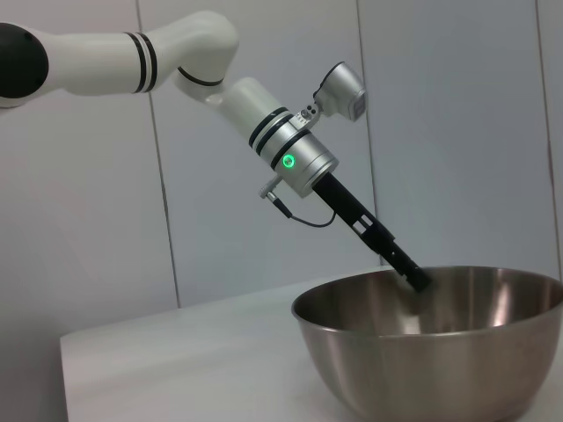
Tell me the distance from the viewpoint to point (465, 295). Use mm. 493
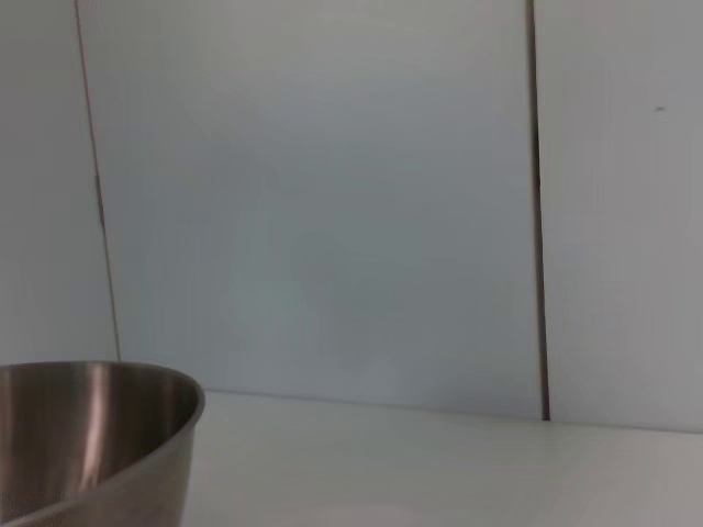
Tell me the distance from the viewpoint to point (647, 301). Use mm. 423
